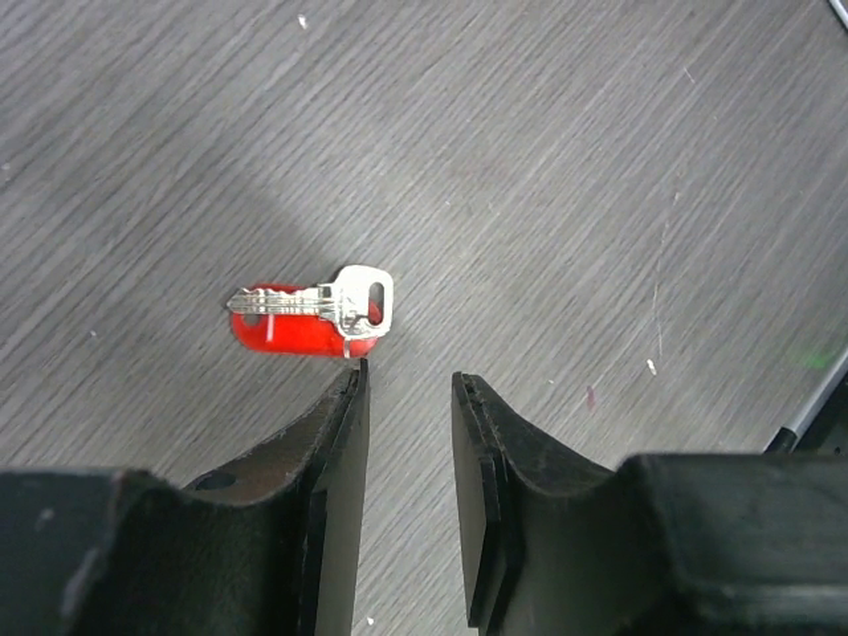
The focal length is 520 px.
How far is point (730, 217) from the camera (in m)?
0.24
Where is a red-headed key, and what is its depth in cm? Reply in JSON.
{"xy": [334, 318], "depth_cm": 17.3}
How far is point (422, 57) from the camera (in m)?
0.18
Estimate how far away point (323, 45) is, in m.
0.16
